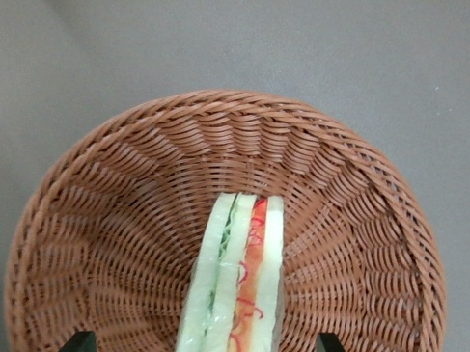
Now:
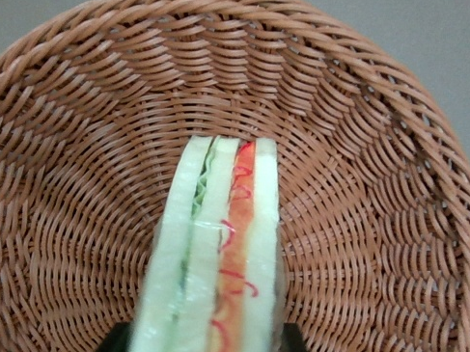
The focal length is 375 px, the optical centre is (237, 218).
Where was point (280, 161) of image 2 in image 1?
[285, 210]
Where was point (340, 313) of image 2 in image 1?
[334, 325]
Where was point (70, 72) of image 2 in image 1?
[127, 150]
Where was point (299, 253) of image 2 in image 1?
[301, 280]
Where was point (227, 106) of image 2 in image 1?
[244, 168]
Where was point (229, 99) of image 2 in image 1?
[245, 162]
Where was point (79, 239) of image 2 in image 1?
[128, 271]
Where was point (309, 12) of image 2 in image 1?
[307, 110]
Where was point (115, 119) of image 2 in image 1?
[156, 178]
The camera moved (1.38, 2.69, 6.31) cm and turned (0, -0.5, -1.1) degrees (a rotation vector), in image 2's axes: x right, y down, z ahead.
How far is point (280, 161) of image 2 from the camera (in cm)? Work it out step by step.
Match in image 1: (285, 210)
Lens distortion: small
Corrected for the turn = (285, 210) rotated by (0, 0.5, 1.1) degrees = (288, 211)
Parallax in y = 211 − 161 = 50 px
Pixels from centre = 211 − 218 = -7 px
Depth = (focal length × move down − pixels from centre × move ahead) ÷ parallax = (375 × 2.69 − (-7) × 6.31) ÷ 50 = (1008.75 − (-44.17)) ÷ 50 = 1052.92 ÷ 50 = 21.1 cm
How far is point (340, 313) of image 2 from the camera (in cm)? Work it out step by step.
Match in image 1: (334, 325)
Lens distortion: small
Corrected for the turn = (334, 325) rotated by (0, 0.5, 1.1) degrees = (335, 327)
Parallax in y = 327 − 313 = 14 px
Pixels from centre = 327 − 218 = 109 px
Depth = (focal length × move down − pixels from centre × move ahead) ÷ parallax = (375 × 2.69 − 109 × 6.31) ÷ 14 = (1008.75 − 687.79) ÷ 14 = 320.96 ÷ 14 = 22.9 cm
